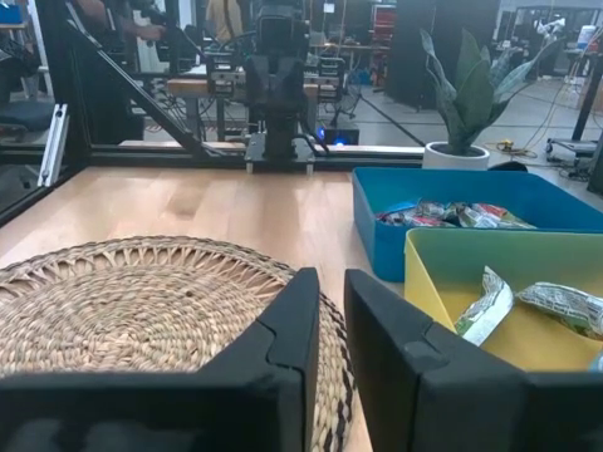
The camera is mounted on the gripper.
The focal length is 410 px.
Estimate the camera's range to the surface at (373,409).
=> Around 82 mm.
Measure the surface at (388,59) to the surface at (373,409), straight line.
=> About 5208 mm.
Tell me the distance between the camera and the surface at (486,235).
=> 385 mm or so.
From this vantage point, how far off is the surface at (547,97)?
=> 5177 mm, roughly.
distance camera the surface at (545,121)
=> About 4853 mm from the camera.
Quick one: depth of the surface at (18,242)?
=> The surface at (18,242) sits about 472 mm away.
Does the surface at (354,242) lie beyond 320 mm of the camera?
=> yes
camera to the surface at (388,59) distance pls
=> 4776 mm from the camera.
